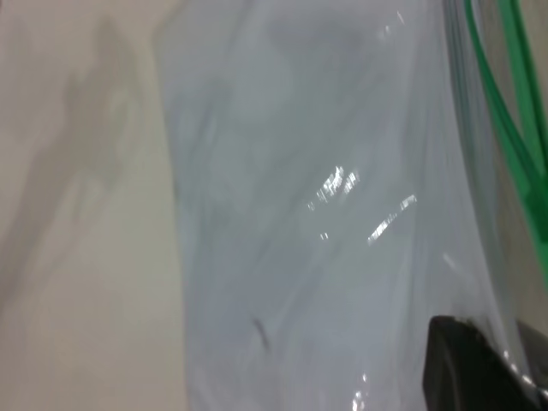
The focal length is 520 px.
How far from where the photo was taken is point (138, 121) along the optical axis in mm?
372

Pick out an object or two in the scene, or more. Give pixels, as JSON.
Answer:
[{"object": "zipper", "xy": [533, 104]}, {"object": "bag", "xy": [325, 214]}]

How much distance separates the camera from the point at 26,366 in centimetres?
41.7

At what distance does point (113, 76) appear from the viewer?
40.8cm

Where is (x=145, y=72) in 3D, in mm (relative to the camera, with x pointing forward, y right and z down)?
(376, -88, -99)

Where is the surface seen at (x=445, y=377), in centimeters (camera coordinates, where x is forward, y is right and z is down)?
(10.0, 3.4, 3.2)

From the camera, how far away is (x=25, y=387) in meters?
0.411

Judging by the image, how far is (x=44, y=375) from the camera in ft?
1.298

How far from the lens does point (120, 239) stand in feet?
1.185

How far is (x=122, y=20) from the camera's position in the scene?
1.361ft

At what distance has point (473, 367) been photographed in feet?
0.329
